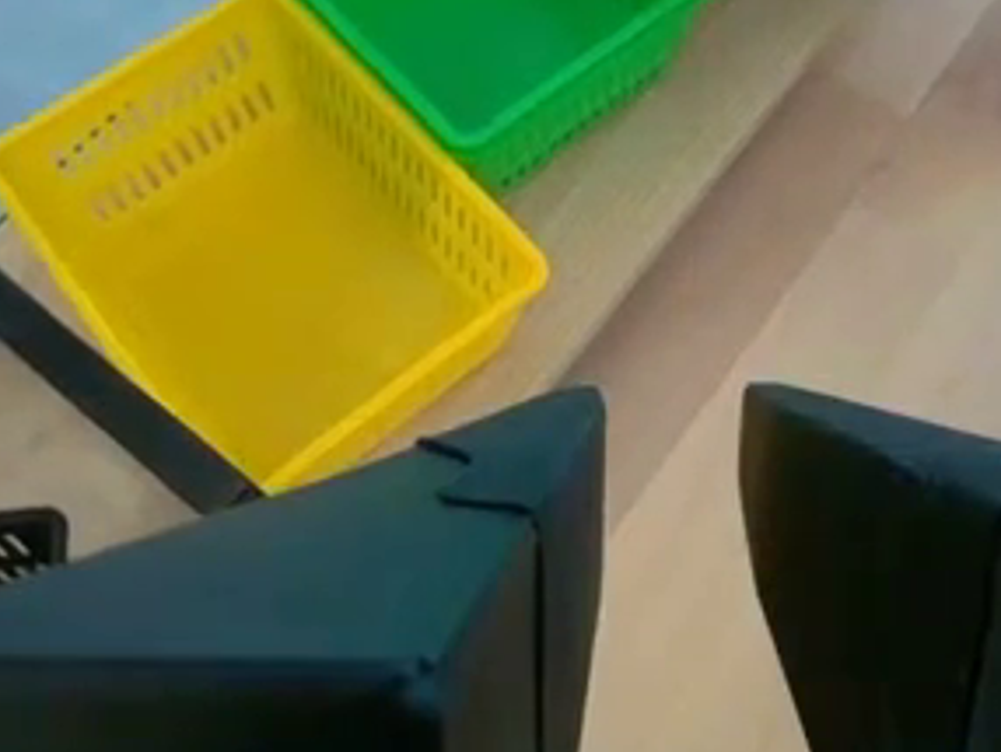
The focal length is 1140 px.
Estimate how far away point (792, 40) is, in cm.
45.4
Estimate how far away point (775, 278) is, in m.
0.448
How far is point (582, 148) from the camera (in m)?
0.430
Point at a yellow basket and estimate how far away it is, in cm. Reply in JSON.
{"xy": [292, 264], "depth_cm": 41.3}
